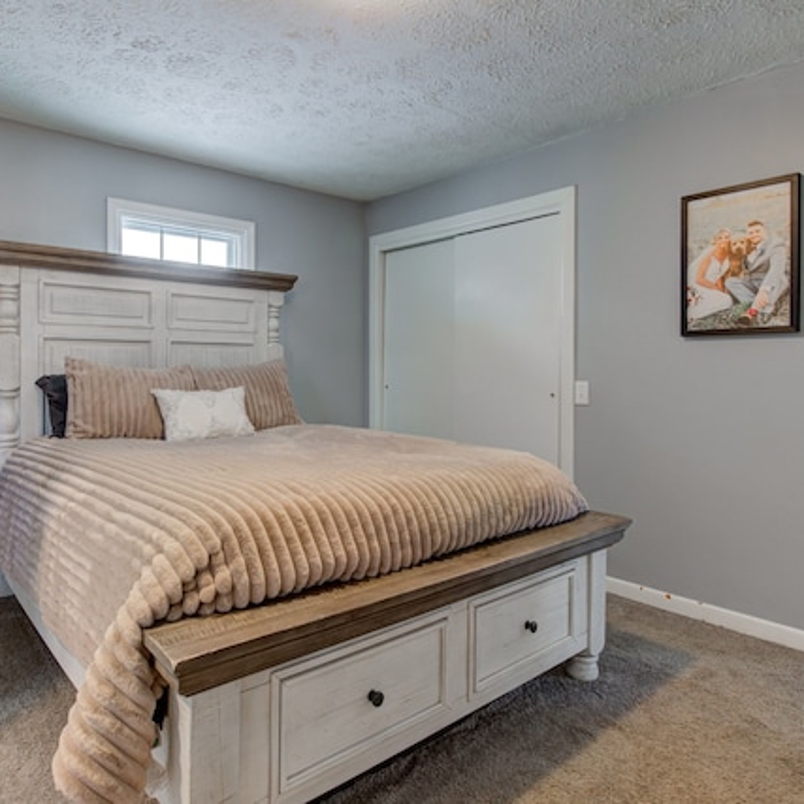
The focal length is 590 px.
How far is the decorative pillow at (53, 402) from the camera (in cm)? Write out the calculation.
Edges: (52, 374), (55, 437)
Real size ~ 29.7 cm
Size in the image = sqrt((55 - 52)**2 + (437 - 374)**2) = 63 px
Depth = focal length * real size / size in the image = 590 * 29.7 / 63 = 278.1 cm
